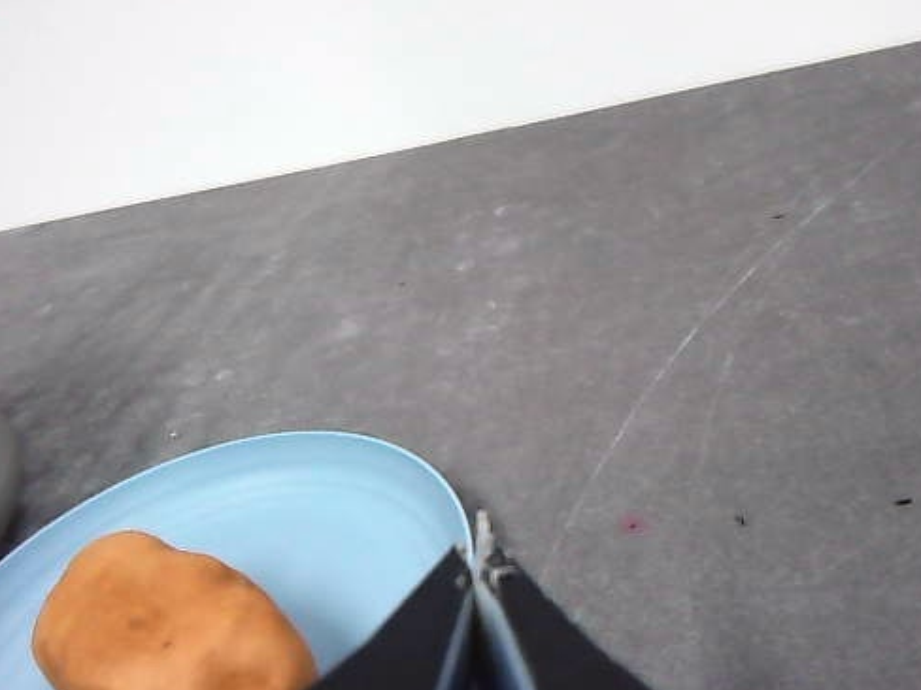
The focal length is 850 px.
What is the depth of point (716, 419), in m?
0.34
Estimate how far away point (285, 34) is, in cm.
73.1
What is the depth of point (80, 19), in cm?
73.9
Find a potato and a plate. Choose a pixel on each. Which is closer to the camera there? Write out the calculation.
Potato: pixel (153, 634), depth ≈ 23.8 cm
Plate: pixel (338, 521), depth ≈ 33.7 cm
Comparison: 23.8 < 33.7
Answer: potato
